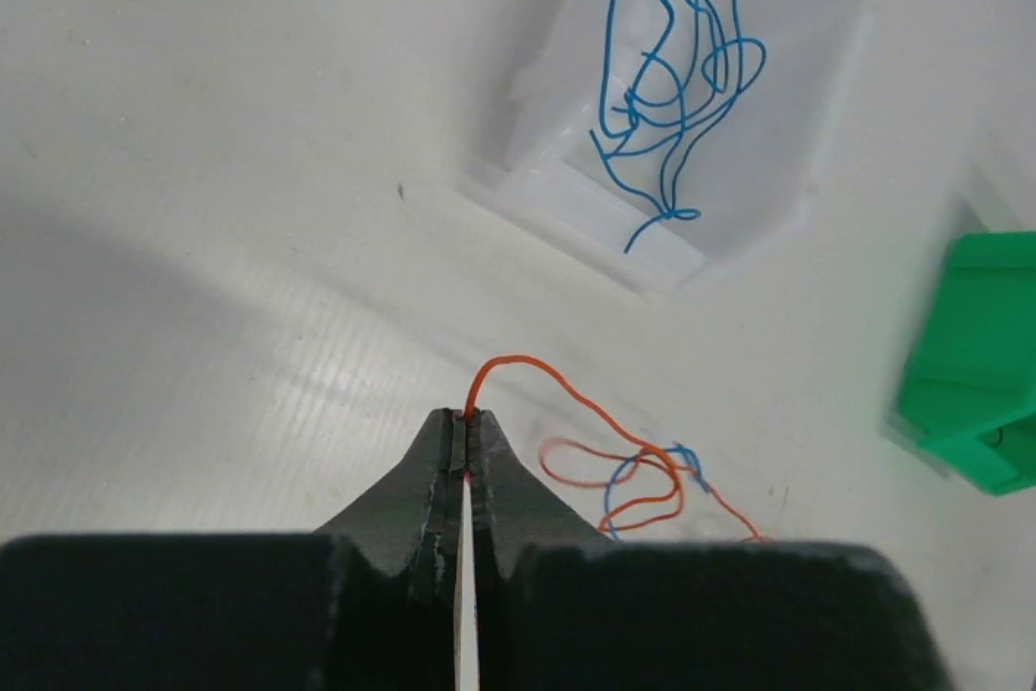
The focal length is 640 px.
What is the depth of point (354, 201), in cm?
25.4
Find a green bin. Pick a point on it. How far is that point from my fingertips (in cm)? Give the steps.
Where the fingertips would meet: at (468, 424), depth ≈ 14.9 cm
Green bin: at (995, 379), depth ≈ 40.9 cm
Ahead = object depth − fingertip depth = 40.9 − 14.9 = 26.0 cm
Right of the fingertips ≈ 34.0 cm
Down from the fingertips ≈ 0.3 cm
Total distance = √(ahead² + right² + down²) = √(26.0² + 34.0² + 0.3²) = 42.8 cm
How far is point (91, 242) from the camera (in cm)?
21.3
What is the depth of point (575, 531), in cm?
7.6
